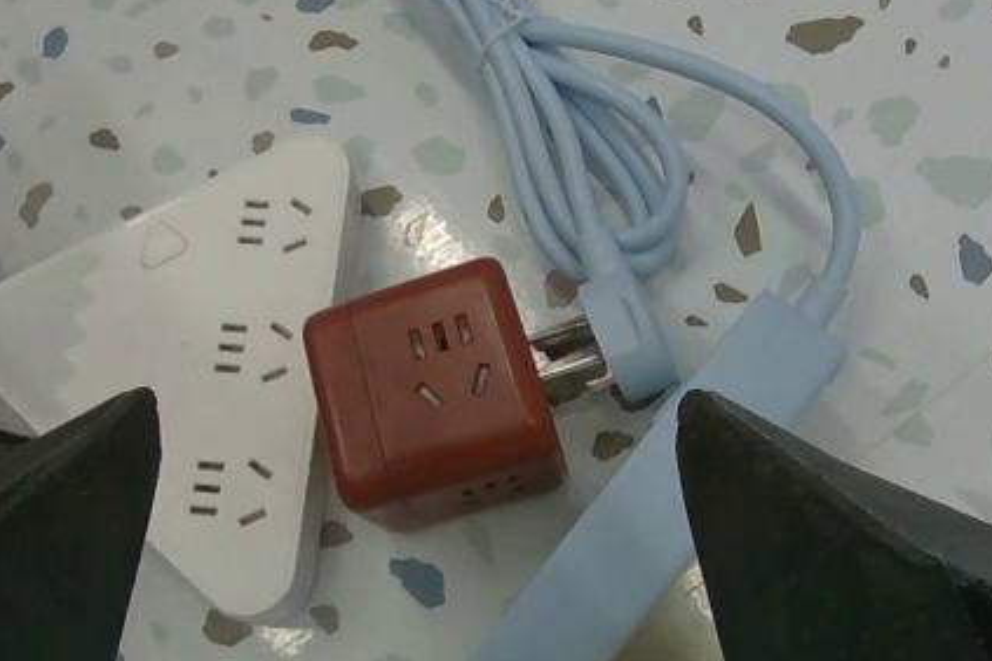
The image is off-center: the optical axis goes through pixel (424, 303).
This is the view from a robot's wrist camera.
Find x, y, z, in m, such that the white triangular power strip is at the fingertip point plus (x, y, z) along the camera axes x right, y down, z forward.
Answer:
-0.070, -0.018, 0.132
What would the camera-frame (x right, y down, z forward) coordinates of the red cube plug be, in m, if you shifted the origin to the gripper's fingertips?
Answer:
0.004, 0.009, 0.081
